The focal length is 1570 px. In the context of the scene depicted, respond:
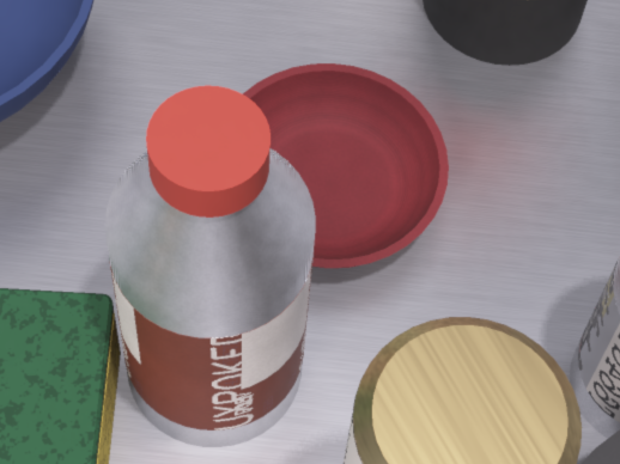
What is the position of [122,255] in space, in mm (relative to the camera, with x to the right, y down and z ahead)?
(-48, 6, 409)

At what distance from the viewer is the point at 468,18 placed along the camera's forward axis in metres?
0.548

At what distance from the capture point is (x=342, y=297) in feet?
1.700

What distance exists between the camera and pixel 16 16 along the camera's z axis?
22.03 inches

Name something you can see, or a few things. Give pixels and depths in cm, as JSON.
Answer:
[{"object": "bowl", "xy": [357, 157], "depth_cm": 53.9}, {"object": "bottle", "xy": [211, 270], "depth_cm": 39.8}, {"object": "can", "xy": [450, 462], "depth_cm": 35.1}]

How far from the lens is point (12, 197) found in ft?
1.740

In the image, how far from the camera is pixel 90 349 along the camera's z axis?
46.3 centimetres

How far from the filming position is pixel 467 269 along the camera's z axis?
0.525m

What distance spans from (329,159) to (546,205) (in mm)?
76

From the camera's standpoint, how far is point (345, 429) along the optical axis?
49.6 cm

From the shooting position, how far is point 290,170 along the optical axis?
0.420 m

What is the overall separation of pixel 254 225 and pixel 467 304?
0.142 metres

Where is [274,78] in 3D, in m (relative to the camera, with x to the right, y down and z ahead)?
(-0.012, -0.052, 0.536)
